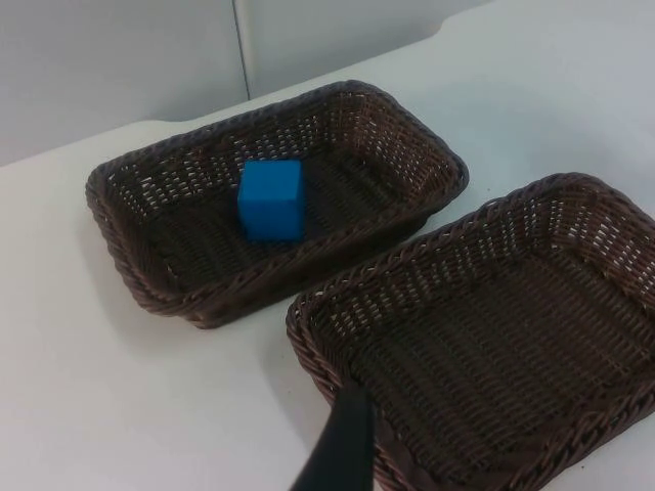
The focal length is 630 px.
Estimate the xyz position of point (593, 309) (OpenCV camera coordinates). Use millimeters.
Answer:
(207, 41, 501)

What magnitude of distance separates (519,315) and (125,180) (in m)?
0.35

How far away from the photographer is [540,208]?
0.53 meters

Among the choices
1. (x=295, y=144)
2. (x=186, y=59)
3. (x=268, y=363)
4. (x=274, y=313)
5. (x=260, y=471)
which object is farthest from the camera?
(x=186, y=59)

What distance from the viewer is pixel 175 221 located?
576 millimetres

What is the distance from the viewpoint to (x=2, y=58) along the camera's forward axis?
59.5cm

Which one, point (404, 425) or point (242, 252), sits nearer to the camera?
point (404, 425)

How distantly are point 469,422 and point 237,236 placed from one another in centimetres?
25.5

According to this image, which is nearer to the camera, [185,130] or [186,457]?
[186,457]

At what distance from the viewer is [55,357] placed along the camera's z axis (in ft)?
1.64

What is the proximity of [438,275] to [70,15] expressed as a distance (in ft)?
1.40

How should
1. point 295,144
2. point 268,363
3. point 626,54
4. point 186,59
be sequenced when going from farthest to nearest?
point 626,54 > point 186,59 > point 295,144 > point 268,363

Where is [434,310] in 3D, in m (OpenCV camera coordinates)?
(0.083, 0.043, 0.504)

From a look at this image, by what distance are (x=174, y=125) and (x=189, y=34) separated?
0.10 metres

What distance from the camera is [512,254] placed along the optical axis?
53.2 centimetres

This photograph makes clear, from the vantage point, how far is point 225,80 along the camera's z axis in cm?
73.7

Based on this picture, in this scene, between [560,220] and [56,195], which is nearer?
[560,220]

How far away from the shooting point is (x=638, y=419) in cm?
39.4

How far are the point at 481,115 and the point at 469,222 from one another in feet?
0.81

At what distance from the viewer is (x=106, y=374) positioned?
488 millimetres

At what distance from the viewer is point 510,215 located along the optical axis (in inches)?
20.16

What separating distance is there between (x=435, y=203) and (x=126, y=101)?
0.38m

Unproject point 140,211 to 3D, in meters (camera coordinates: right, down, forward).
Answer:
(-0.172, -0.042, 0.569)
